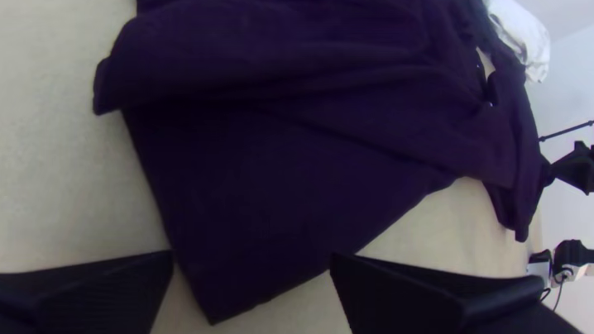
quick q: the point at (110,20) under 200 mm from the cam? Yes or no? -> Yes.
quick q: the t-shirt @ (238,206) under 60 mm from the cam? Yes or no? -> No.
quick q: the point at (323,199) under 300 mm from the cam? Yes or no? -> Yes.
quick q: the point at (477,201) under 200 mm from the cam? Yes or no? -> No.
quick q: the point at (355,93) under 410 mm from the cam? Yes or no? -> Yes.
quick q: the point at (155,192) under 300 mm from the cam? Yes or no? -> Yes.
